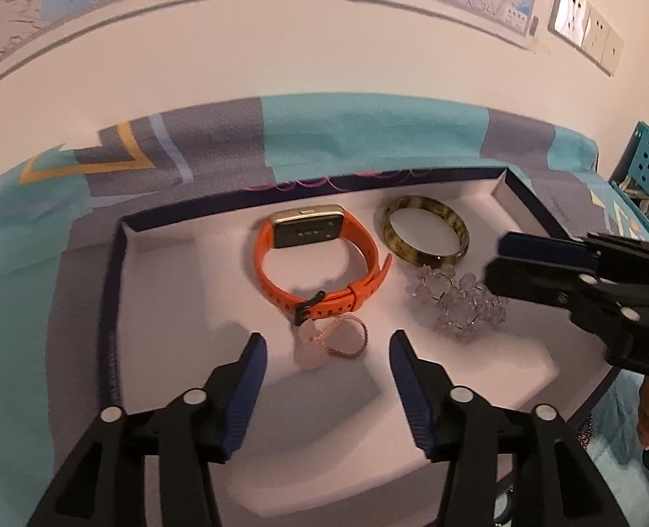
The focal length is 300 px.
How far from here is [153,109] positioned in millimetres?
194

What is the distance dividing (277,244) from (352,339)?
6.9cm

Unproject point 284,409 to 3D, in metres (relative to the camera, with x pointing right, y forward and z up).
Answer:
(-0.018, 0.120, -0.064)

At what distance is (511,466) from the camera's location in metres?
0.102

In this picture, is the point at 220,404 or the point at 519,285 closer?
the point at 220,404

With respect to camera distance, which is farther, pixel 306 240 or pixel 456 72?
pixel 456 72

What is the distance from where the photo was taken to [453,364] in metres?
0.139

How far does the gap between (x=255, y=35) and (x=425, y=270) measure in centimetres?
21.4

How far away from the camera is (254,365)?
3.90 inches

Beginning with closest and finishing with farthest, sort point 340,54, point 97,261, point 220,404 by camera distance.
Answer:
point 220,404 → point 97,261 → point 340,54

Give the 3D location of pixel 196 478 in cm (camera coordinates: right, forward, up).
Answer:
(-2.8, 4.8, -4.7)

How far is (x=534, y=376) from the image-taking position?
5.34 inches

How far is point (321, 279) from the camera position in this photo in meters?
0.164

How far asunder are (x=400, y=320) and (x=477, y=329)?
0.048m

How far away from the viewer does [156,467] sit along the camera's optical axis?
0.301 feet

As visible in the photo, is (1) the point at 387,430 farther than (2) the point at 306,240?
No

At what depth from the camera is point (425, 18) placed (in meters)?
0.193

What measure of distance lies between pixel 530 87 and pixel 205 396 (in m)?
0.450

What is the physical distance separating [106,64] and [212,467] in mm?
276

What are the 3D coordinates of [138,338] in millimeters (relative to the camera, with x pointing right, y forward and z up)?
(-95, 128, -38)

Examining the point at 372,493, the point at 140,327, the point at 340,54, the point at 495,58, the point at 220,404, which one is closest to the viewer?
the point at 220,404

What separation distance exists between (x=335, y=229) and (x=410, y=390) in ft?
0.353

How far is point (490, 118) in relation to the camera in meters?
0.281
